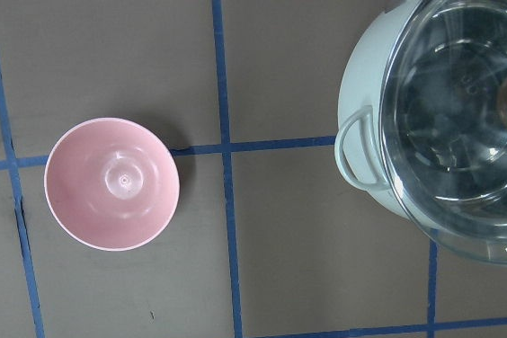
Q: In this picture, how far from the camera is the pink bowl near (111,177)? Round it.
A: 46 cm
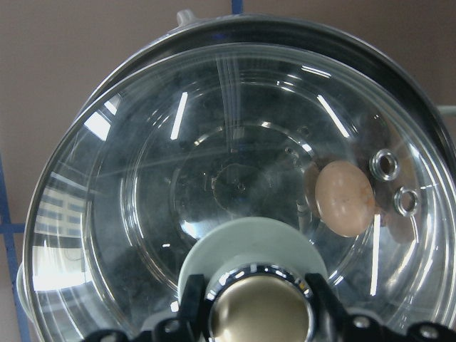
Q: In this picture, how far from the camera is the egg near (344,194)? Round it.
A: 24 cm
